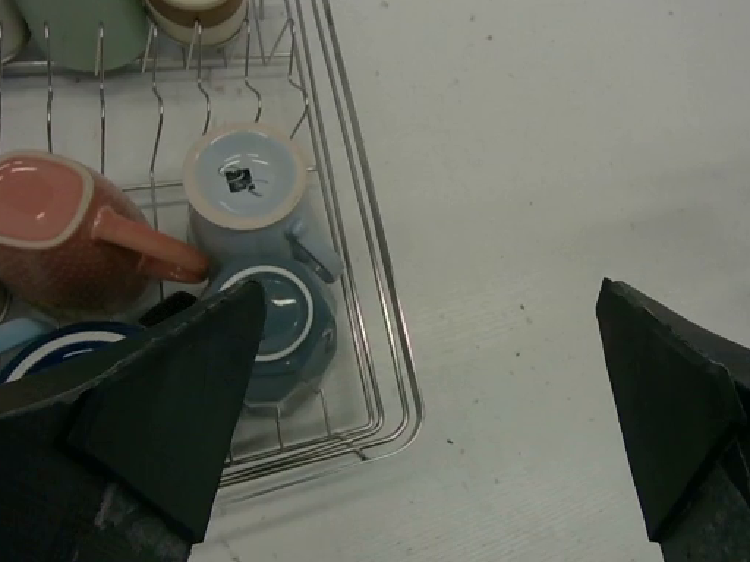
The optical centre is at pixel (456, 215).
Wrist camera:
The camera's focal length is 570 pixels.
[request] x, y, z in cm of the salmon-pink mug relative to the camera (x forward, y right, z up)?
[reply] 26.8, -18.6, -1.1
